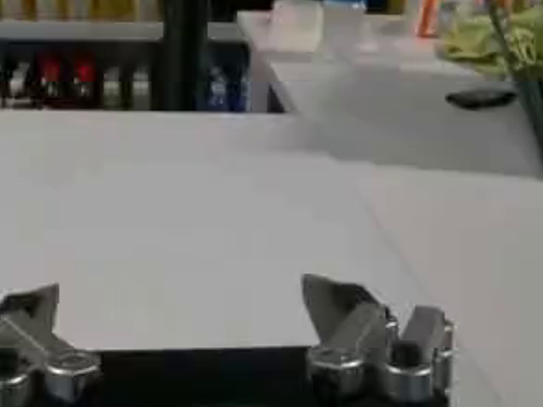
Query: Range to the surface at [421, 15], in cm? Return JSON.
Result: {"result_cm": 111.9}
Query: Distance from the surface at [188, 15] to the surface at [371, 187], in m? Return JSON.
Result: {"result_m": 0.813}
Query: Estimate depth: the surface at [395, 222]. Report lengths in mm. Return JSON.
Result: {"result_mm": 525}
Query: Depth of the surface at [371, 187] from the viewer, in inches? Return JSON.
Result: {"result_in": 22.7}
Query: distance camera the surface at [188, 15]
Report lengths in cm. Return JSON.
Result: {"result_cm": 124.9}
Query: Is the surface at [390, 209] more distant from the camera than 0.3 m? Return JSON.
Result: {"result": true}
